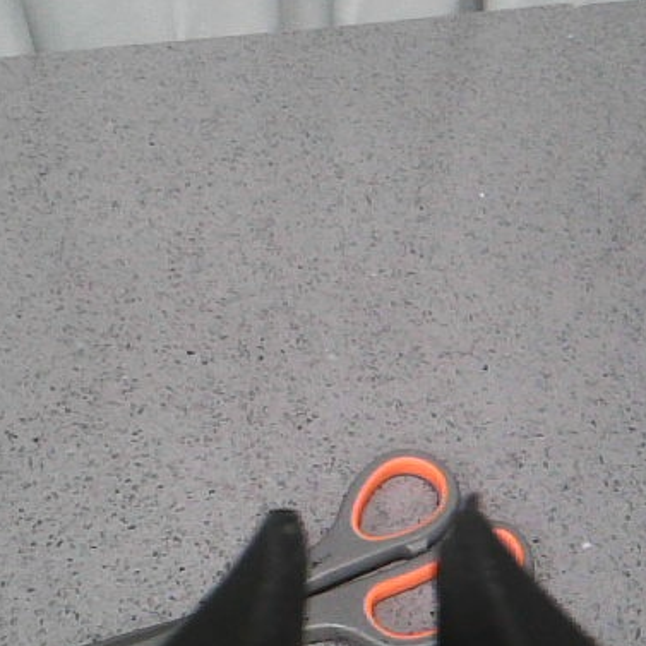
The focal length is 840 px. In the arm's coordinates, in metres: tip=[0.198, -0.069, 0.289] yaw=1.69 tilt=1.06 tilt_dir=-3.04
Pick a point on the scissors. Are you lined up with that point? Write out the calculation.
Scissors: at (360, 569)
Where the gripper would land if it went straight down: below the image
Gap right in the image: about 0.007 m
Gap up in the image: about 0.081 m
Image right, in the arm's axes = (cos(yaw), sin(yaw)) = (cos(1.69), sin(1.69)) = (-0.119, 0.993)
Image up, in the arm's axes = (-sin(yaw), cos(yaw)) = (-0.993, -0.119)
Move = gap right * image right + gap up * image up = 0.007 * (-0.119, 0.993) + 0.081 * (-0.993, -0.119) = (-0.081, -0.003) m
Target = tip + move = (0.198, -0.069) + (-0.081, -0.003) = (0.117, -0.072) m
Length of the move = sqrt((-0.081)^2 + (-0.003)^2) = 0.081 m
Lined up (within 0.02 m)? 0.081 >= 0.02, so no
